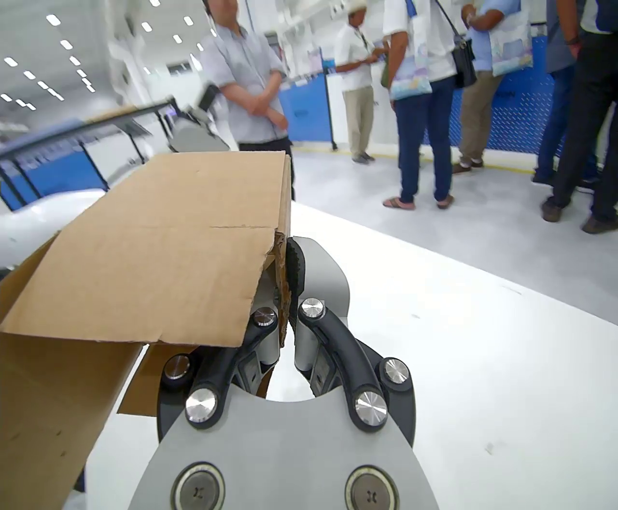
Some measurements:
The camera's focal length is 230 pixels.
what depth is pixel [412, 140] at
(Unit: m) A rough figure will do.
It's 1.50 m away.
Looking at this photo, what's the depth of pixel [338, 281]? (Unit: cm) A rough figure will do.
10 cm, roughly.
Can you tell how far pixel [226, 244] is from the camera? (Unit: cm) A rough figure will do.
Roughly 7 cm.
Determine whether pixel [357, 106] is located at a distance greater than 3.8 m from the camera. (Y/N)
N.
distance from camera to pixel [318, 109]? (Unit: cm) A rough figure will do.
Pixel [318, 109] sits about 362 cm away.
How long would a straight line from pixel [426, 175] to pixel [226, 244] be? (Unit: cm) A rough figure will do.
About 266 cm.
